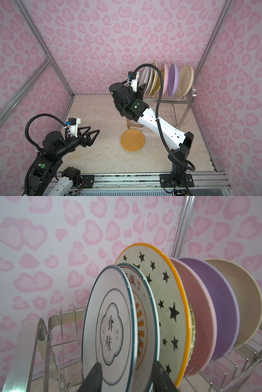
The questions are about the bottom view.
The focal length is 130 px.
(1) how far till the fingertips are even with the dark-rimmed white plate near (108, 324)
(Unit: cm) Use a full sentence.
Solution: The approach-axis offset between the TCP and the dark-rimmed white plate near (108, 324) is 8.5 centimeters.
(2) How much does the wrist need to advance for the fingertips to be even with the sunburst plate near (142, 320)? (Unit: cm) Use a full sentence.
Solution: Counting only the direction the gripper points, the sunburst plate near (142, 320) is ahead of the jaw tips by 7.2 centimeters.
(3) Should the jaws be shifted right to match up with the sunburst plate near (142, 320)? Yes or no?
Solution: yes
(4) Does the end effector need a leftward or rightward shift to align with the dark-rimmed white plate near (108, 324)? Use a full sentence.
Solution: Relative to my fingers, the dark-rimmed white plate near (108, 324) is on my left.
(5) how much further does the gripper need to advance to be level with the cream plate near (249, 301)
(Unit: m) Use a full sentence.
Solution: The fingertips would come level with the cream plate near (249, 301) after a forward move of 0.137 meters.
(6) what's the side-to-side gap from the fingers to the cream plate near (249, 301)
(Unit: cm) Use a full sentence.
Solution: The left/right displacement of the cream plate near (249, 301) relative to the tool tip is 22.0 centimeters to the right.
